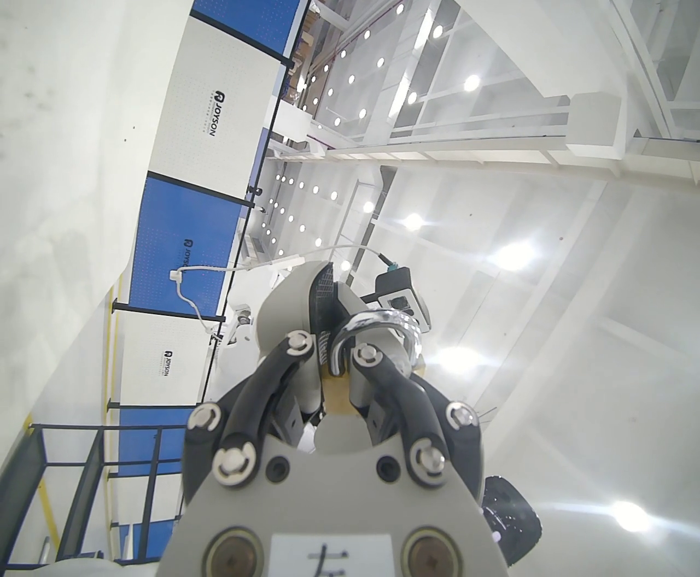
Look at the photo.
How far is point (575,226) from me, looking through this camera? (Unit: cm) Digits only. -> 391
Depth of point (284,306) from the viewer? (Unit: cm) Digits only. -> 11
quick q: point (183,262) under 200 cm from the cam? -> nope
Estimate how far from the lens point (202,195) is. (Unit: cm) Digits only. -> 263
